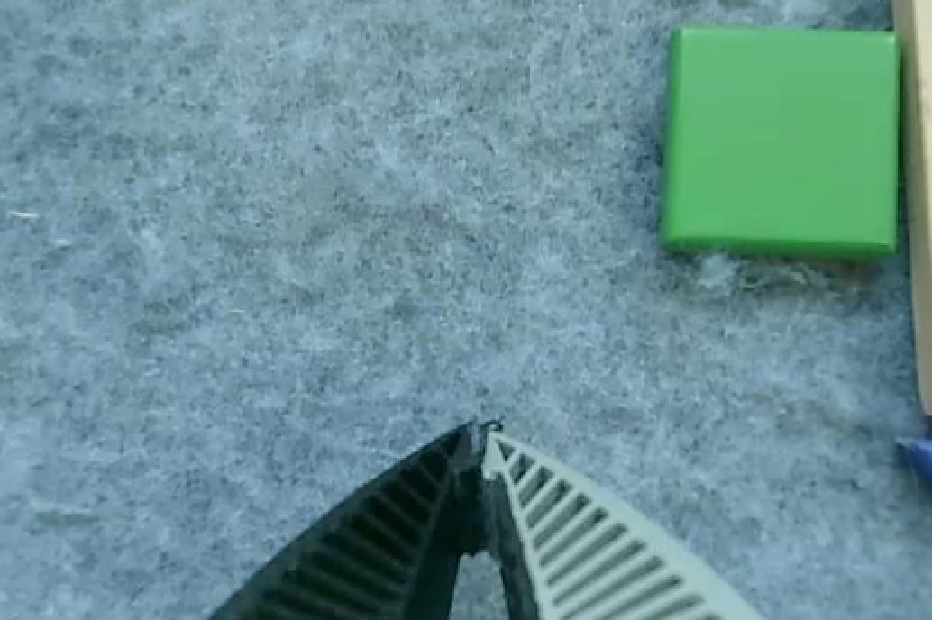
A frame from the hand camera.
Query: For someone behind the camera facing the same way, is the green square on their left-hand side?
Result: No
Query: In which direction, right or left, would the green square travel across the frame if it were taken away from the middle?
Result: Right
